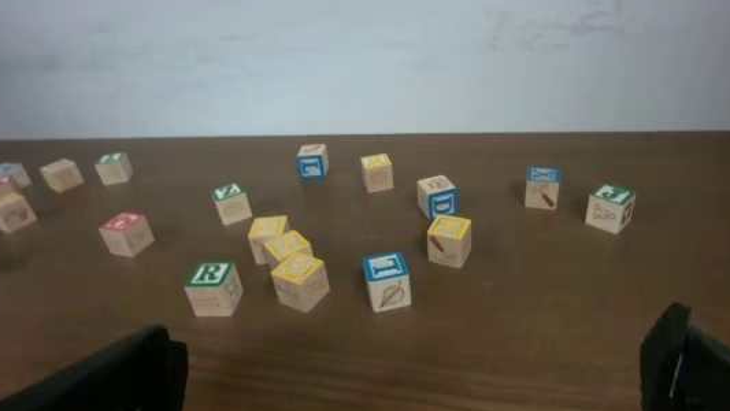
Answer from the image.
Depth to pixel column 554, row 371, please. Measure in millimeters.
280
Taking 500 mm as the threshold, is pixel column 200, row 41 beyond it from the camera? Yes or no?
yes
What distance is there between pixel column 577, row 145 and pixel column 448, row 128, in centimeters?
17.2
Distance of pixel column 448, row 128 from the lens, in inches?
24.5
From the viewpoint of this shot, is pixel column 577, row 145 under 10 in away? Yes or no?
no
